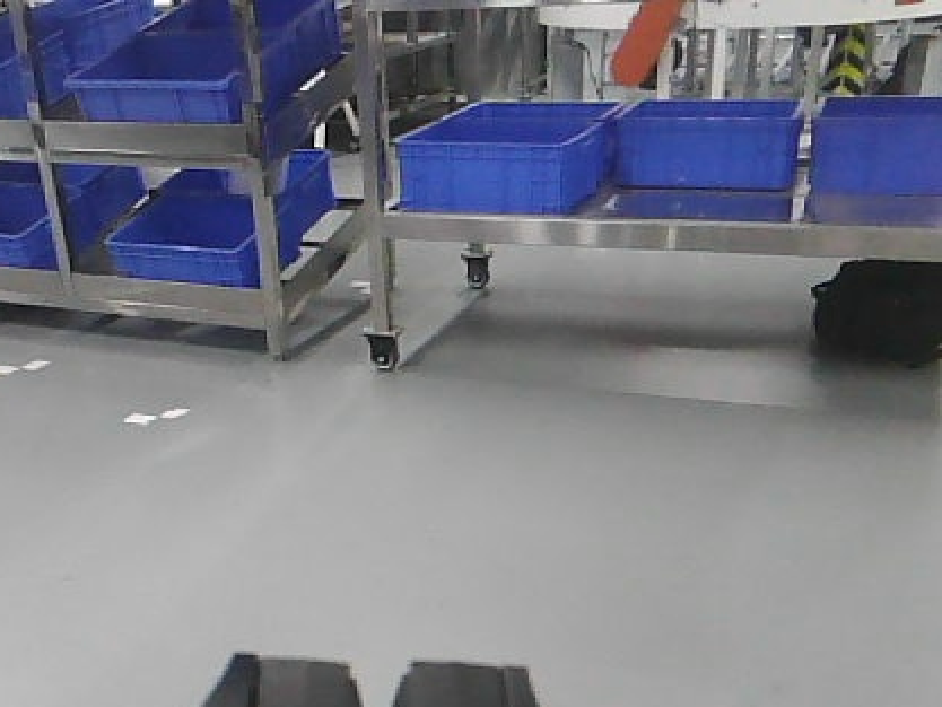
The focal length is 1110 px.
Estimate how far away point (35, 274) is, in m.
2.968
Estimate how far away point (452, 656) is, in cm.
163.4
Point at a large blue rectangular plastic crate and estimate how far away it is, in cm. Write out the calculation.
Location: (498, 156)
Endpoints: (398, 154), (606, 160)
Size in pixels = √((606 - 398)² + (160 - 154)²) = 208 px
Physical size ≈ 48.6 cm
Depth = focal length × physical size / size in pixels = 1110 × 48.6 / 208 = 259.4 cm
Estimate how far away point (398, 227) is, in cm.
253.3
